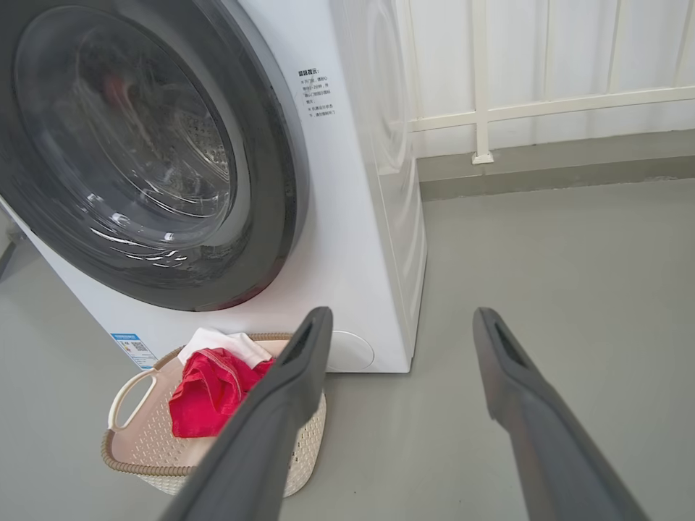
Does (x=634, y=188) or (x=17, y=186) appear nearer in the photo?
(x=17, y=186)

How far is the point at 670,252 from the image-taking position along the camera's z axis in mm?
718

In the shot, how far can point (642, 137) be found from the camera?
1117mm

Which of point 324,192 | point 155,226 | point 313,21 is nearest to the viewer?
point 313,21

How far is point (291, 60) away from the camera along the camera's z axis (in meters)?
0.380

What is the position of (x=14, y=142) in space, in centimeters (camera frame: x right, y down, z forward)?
(-44.0, -15.5, 52.0)

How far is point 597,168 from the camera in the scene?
1042 millimetres

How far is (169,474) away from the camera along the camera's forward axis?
0.439 m

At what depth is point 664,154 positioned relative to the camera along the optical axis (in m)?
0.984

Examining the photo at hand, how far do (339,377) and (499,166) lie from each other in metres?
0.915

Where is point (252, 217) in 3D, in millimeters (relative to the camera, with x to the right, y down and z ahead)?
(-113, -51, 452)

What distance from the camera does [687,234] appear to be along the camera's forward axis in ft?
2.471

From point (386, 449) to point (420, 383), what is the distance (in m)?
0.132

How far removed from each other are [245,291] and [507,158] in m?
1.090

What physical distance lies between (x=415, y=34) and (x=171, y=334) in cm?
111.3

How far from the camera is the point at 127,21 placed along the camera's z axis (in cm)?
39.7

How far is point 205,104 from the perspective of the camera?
1.360ft

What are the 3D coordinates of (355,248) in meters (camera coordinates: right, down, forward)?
(0.011, -0.016, 0.484)

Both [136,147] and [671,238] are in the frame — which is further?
[671,238]

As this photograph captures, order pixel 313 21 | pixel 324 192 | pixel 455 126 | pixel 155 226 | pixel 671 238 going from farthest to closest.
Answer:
pixel 455 126 → pixel 671 238 → pixel 155 226 → pixel 324 192 → pixel 313 21

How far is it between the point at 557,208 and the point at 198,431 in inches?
41.41

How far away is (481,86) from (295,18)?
38.21 inches

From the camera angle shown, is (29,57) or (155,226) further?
(155,226)
